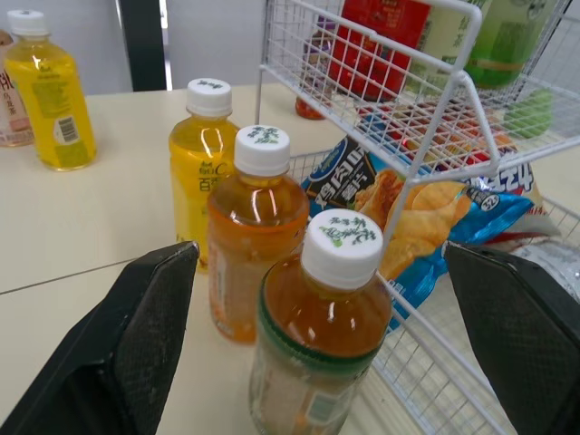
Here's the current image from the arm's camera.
Which one is closer up, the surface at x=201, y=328 or the surface at x=19, y=158? The surface at x=201, y=328
i need the depth for the surface at x=494, y=233
No need to be exact. Approximately 26 centimeters
Which object, the surface at x=101, y=17 or the surface at x=286, y=311, has more distance to the camera? The surface at x=101, y=17
Please tell me whether the surface at x=303, y=212 or the surface at x=158, y=71 is farther from the camera. The surface at x=158, y=71
Not the pixel distance, the real one: how far is the surface at x=286, y=311 from the surface at x=494, y=233? No need to be exact. Approximately 18 centimeters
